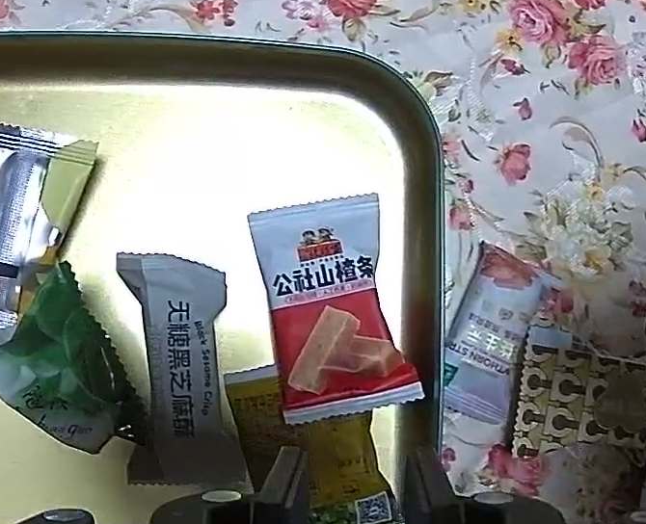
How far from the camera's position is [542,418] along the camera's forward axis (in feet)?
0.814

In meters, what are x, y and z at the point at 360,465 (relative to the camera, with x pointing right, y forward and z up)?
(0.012, 0.239, -0.069)

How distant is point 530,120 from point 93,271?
0.572 ft

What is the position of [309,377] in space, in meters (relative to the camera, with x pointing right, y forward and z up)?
(-0.004, 0.237, -0.038)

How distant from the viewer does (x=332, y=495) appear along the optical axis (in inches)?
9.26

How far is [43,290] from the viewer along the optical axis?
20.8 cm

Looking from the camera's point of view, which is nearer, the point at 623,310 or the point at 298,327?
the point at 298,327

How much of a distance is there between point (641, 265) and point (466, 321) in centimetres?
8.4

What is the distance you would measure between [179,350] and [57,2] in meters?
0.139

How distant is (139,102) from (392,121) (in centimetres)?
9.2

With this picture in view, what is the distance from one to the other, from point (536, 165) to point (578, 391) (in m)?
0.089

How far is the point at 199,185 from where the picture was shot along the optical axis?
251 mm

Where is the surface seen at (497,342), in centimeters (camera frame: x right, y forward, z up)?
(6.2, 24.9, -2.8)

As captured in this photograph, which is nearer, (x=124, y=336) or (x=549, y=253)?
(x=124, y=336)

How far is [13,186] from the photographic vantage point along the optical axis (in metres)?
0.226

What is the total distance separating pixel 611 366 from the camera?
0.813 feet

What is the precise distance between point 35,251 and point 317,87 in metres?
0.115

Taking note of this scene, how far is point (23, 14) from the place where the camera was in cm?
24.5

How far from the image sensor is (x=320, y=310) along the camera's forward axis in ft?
0.792

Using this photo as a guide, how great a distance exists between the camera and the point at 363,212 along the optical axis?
0.254 metres
